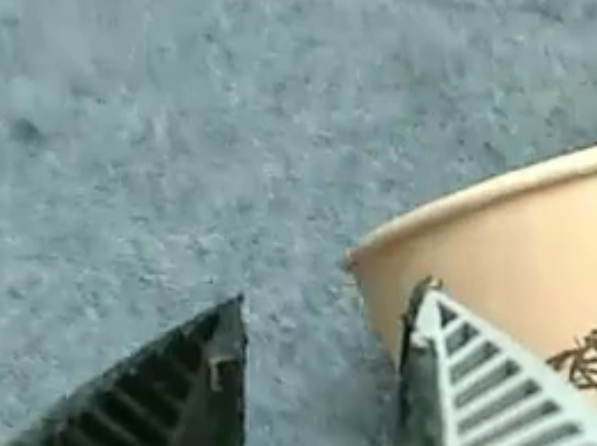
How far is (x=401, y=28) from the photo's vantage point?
0.25 meters

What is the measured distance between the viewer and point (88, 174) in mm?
277

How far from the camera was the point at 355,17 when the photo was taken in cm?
26.0

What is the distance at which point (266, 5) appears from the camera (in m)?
0.27

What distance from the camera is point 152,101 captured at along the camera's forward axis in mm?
275

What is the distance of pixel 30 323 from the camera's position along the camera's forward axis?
0.898 ft

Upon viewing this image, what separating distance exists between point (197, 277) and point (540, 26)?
103 mm

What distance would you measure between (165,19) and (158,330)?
0.278 ft

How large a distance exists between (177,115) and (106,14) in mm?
40

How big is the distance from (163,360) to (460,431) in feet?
0.12

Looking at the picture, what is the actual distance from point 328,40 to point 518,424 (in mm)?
169

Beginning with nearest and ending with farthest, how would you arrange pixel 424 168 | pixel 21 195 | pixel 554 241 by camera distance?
pixel 554 241 → pixel 424 168 → pixel 21 195

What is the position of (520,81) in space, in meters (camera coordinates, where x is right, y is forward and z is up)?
(0.052, 0.240, 0.033)

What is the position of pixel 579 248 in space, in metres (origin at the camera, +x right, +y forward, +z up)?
(0.043, 0.158, -0.004)

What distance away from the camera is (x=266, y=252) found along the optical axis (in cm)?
25.4

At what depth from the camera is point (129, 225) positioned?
269 millimetres

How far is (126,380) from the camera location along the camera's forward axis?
0.12 metres

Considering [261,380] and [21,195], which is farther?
[21,195]

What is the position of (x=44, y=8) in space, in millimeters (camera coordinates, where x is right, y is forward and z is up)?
(-73, 294, 62)

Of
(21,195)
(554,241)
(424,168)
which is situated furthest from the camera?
(21,195)

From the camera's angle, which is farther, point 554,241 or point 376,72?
point 376,72

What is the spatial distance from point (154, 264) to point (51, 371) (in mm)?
39

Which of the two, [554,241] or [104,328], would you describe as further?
[104,328]
